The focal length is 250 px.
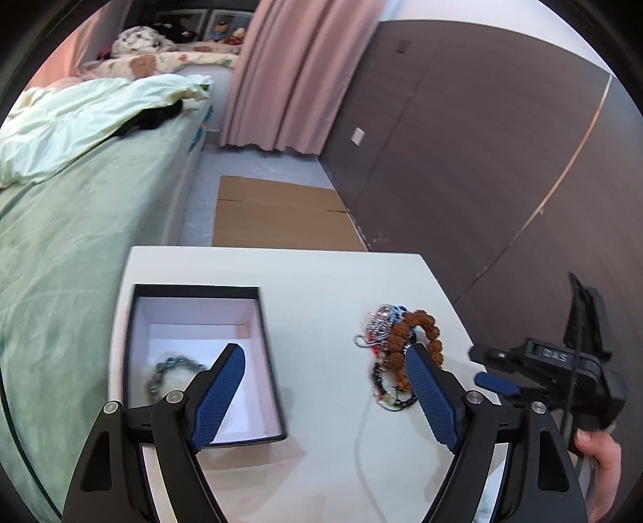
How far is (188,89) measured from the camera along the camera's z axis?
466 millimetres

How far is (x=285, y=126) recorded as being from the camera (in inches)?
52.13

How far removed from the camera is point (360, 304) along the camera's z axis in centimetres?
29.7

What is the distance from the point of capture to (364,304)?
0.299 metres

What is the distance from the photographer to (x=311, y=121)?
134.8 cm

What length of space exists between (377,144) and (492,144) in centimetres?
62.9

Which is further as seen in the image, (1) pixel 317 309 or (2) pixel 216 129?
(2) pixel 216 129

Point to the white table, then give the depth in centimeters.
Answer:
(322, 282), 29.8 centimeters

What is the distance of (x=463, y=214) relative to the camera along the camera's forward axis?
0.675 m

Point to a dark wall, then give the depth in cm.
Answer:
(482, 140), 56.5 cm

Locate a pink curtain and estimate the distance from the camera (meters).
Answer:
(297, 73), 1.060 meters

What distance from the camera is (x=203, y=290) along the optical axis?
175mm

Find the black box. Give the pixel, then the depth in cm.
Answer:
[261, 335], 17.0 cm

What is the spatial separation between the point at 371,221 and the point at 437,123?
0.543 m

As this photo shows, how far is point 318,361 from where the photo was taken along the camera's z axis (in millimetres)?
231

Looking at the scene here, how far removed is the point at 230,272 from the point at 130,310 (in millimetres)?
131

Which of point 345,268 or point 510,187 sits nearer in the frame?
point 345,268

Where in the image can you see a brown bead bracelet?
[421,330]

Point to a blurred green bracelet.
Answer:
(173,372)

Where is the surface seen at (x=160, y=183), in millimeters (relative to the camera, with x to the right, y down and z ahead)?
(-303, -180, 363)

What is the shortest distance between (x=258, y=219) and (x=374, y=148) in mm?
659

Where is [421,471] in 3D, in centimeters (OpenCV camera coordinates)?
(9.8, 19.2, 17.9)
